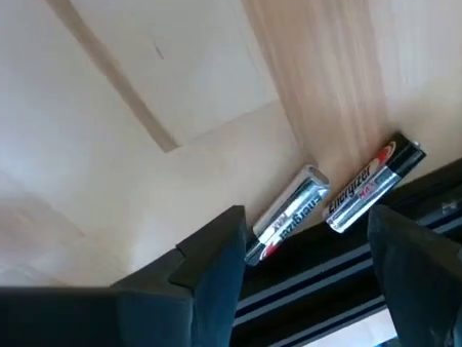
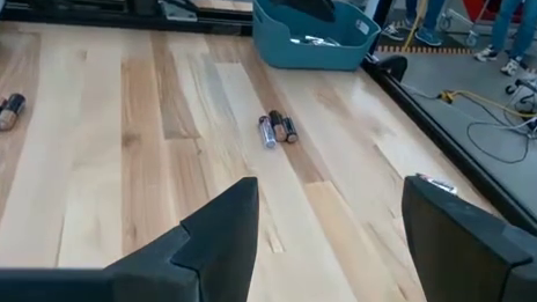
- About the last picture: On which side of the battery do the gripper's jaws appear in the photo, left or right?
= right
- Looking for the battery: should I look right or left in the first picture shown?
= right
